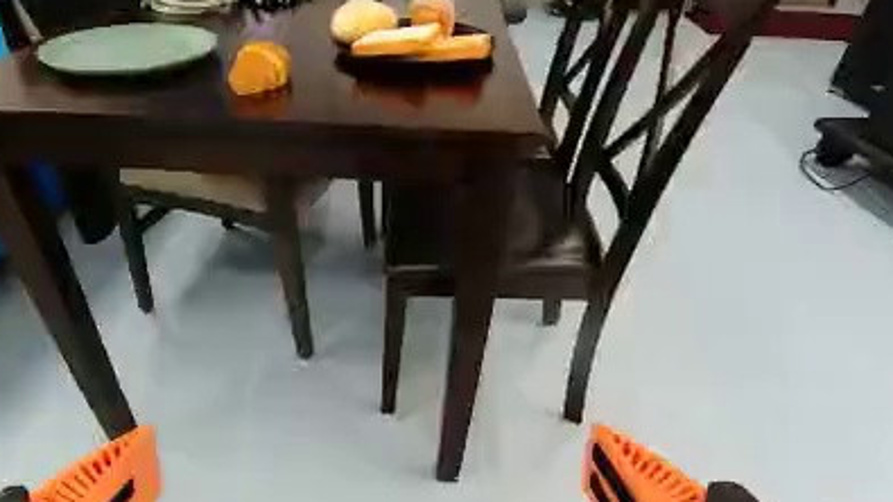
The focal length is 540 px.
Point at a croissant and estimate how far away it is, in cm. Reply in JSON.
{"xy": [258, 68], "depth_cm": 69.2}
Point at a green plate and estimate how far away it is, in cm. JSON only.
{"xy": [125, 46], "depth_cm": 83.9}
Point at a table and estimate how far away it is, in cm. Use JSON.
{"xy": [143, 96], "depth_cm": 68.9}
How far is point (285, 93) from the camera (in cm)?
70.0
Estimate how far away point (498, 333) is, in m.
1.418
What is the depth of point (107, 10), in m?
1.060
